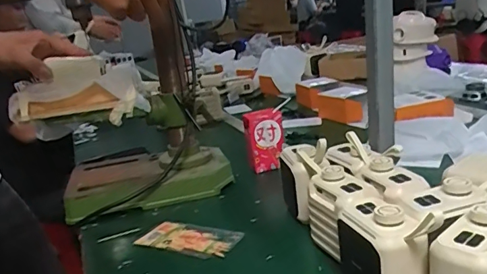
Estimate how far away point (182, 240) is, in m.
0.618
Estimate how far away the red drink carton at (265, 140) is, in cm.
85.6
